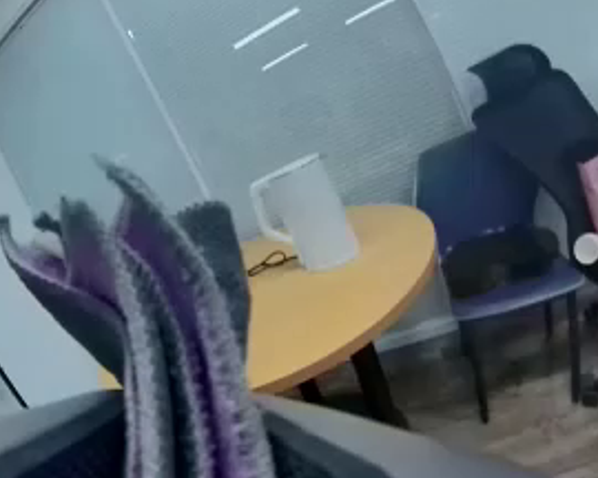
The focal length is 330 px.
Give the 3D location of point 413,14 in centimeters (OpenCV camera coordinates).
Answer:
(47.2, -81.4, 114.4)

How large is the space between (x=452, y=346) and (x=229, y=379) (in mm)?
1573

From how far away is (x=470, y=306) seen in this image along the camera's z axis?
3.219 feet

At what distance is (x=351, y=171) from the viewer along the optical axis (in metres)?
1.355

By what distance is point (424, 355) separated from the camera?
144.8 cm

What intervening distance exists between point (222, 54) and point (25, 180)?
1355 mm

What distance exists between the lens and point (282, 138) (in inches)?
52.40

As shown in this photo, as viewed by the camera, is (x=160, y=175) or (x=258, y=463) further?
(x=160, y=175)

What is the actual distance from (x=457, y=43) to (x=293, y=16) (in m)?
0.624

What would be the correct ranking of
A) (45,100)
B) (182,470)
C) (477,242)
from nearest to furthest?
(182,470) < (477,242) < (45,100)

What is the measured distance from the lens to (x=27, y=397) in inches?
49.72

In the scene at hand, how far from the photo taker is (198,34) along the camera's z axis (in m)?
1.206

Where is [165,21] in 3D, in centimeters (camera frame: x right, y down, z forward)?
(-52.0, -94.9, 118.9)

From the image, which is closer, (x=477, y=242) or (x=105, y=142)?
(x=477, y=242)

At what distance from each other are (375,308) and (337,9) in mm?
1128

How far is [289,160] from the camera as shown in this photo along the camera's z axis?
4.458 feet

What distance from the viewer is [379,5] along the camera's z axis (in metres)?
1.143

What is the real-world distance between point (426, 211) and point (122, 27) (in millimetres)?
1484

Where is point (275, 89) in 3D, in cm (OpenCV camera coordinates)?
(-7.0, -59.0, 127.0)

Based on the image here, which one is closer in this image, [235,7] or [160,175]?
[235,7]

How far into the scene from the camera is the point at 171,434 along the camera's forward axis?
3.04 inches

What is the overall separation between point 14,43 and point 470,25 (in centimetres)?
219.6

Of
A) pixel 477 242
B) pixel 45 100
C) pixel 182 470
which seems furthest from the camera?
pixel 45 100
